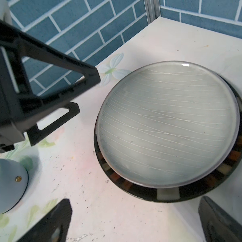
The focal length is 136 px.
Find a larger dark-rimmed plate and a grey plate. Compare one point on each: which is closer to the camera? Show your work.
Larger dark-rimmed plate: at (166, 193), depth ≈ 16.1 cm
Grey plate: at (166, 123), depth ≈ 21.1 cm
Comparison: 16.1 < 21.1
Closer: larger dark-rimmed plate
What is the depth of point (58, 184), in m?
0.239
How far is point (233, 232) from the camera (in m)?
0.061
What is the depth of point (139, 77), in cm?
25.4
